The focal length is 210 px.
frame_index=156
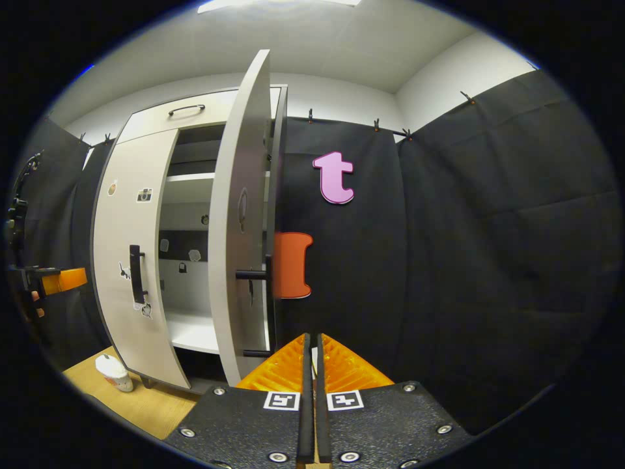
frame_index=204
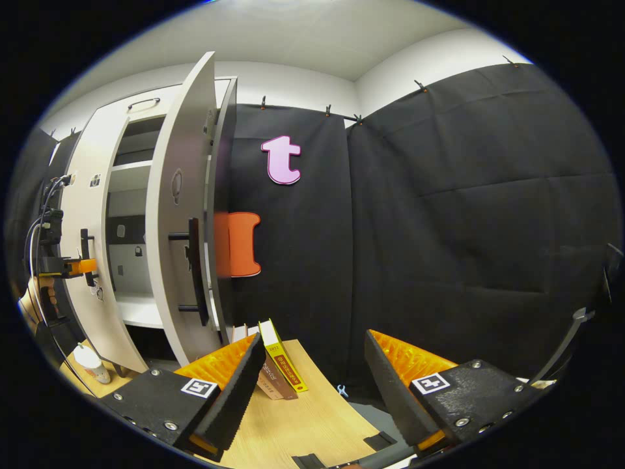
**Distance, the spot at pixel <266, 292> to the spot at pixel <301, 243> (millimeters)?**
316 millimeters.

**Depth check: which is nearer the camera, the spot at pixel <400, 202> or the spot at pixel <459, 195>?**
The spot at pixel <459, 195>.

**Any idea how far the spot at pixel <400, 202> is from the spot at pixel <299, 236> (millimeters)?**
523 millimeters.

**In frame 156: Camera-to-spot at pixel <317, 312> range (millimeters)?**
867 millimeters.

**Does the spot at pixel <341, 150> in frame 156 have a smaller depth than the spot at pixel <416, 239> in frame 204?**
No.

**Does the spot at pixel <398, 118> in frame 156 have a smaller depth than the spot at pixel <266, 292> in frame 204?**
No.

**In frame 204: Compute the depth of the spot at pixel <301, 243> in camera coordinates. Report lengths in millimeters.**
1014 millimeters.

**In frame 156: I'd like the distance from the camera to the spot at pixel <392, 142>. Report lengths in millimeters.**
1111 millimeters.

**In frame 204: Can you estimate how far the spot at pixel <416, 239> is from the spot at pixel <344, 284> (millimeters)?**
492 millimeters.

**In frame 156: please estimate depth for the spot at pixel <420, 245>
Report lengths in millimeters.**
963 millimeters.

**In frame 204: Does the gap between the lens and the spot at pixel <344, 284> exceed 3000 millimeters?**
No.

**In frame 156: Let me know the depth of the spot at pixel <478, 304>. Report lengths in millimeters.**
578 millimeters.

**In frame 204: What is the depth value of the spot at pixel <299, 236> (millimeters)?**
1010 millimeters.

